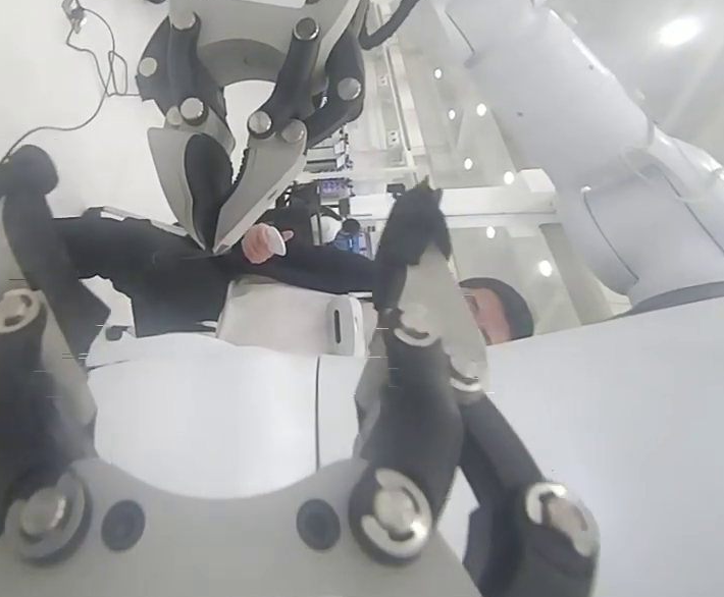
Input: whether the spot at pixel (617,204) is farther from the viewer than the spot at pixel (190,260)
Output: no
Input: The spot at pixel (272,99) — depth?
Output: about 5.6 inches
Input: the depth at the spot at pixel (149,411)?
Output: about 12.7 inches
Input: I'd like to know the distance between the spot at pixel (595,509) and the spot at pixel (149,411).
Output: about 10.7 inches
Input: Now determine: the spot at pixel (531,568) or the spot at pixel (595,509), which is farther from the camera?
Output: the spot at pixel (595,509)
